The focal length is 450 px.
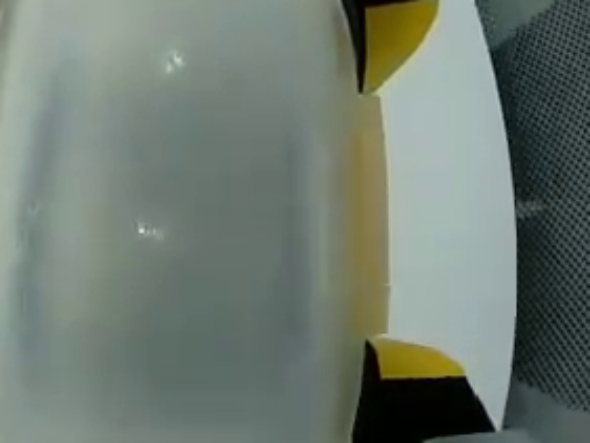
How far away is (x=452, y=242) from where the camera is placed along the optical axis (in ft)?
0.64

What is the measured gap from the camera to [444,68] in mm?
208

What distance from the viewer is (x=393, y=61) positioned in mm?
122

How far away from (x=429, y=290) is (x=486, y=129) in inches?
3.34

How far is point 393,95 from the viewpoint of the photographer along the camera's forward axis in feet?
0.65

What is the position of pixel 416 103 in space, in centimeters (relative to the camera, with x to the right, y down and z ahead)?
(5.9, -5.2, 20.0)

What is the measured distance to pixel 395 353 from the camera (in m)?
0.11

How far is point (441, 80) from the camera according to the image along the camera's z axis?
0.21 m

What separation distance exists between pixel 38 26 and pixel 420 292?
18.4cm

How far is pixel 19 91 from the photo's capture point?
0.12 meters

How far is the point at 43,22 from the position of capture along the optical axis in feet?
0.40

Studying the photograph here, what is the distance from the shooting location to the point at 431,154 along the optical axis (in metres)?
0.20

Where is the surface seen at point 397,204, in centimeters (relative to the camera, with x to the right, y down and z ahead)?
(4.5, -0.6, 19.1)

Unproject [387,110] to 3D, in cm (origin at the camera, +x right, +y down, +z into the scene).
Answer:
(4.3, -4.8, 19.5)
